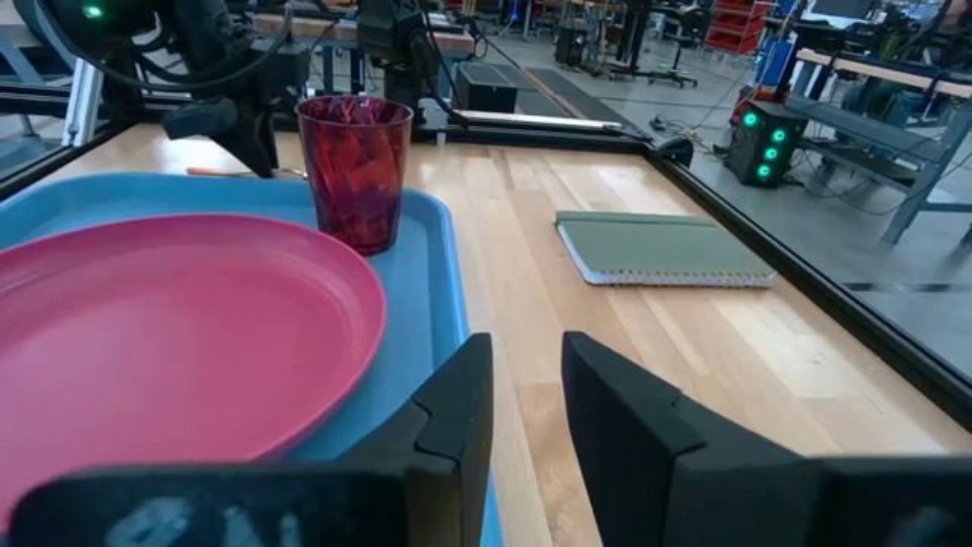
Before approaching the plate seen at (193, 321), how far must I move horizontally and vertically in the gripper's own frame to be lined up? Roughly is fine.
Left: 20 cm and down: 8 cm.

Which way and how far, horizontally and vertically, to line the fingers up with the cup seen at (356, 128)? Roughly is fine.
Left: 10 cm and up: 3 cm.

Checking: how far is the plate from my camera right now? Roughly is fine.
31 cm.

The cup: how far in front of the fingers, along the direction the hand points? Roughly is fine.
27 cm.

